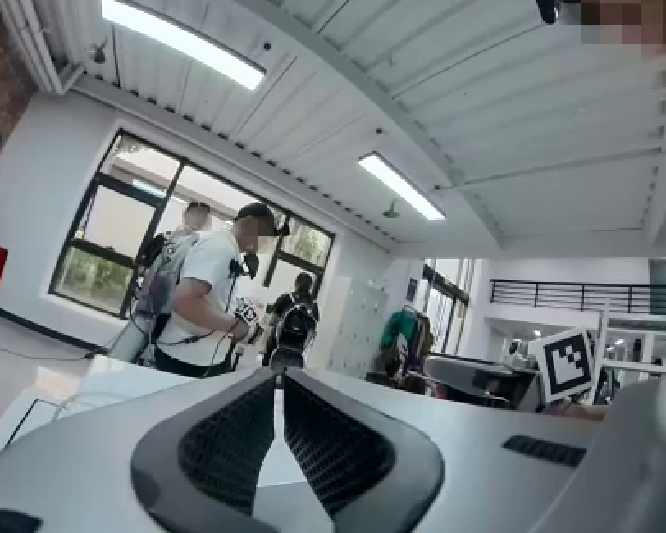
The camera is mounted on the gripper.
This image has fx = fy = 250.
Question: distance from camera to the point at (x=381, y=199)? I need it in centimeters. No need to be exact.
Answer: 335 centimeters, roughly.

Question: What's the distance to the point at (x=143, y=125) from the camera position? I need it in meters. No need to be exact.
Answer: The camera is 2.11 meters from the point at (x=143, y=125).

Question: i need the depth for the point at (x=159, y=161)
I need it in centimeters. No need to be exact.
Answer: Roughly 250 centimeters.

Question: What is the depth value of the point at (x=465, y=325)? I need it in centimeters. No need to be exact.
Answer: I'd estimate 544 centimeters.

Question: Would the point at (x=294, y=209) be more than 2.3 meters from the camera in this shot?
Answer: yes

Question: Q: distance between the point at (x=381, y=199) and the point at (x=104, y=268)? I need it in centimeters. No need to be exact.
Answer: Close to 370 centimeters.

